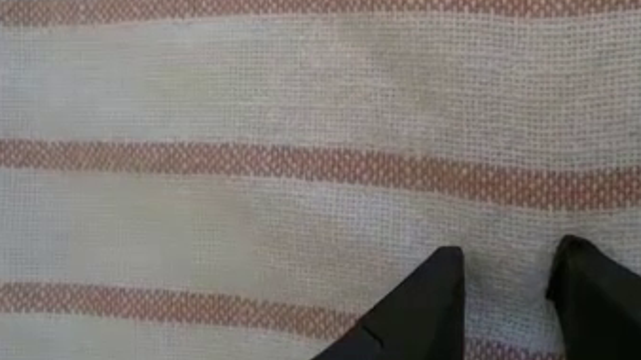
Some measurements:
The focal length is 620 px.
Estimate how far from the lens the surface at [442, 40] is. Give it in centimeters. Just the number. 10.8
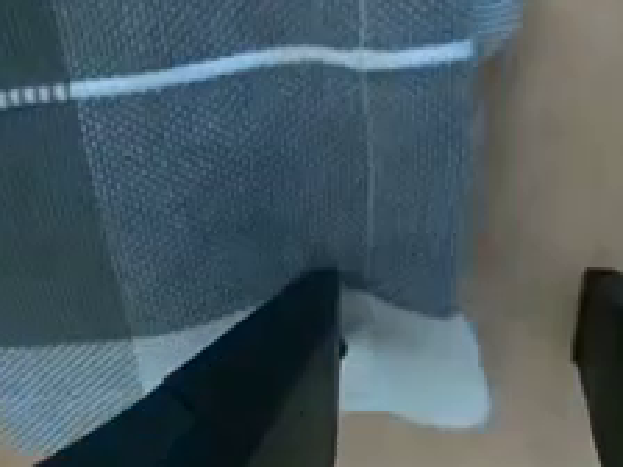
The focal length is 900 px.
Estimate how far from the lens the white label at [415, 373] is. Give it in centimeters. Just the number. 11.1
